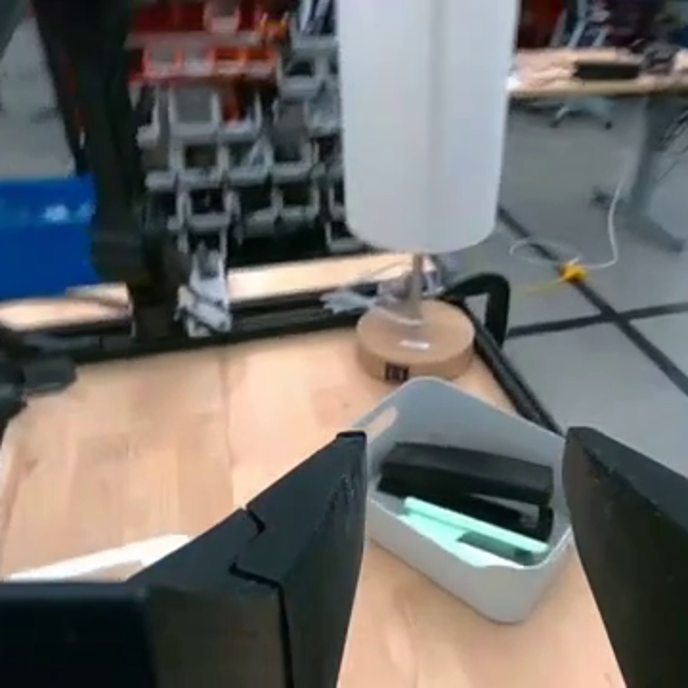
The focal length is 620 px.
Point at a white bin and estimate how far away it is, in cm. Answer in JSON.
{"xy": [429, 411], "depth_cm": 57.3}
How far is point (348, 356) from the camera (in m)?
0.743
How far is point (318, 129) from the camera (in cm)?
224.5
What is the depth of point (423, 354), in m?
0.692
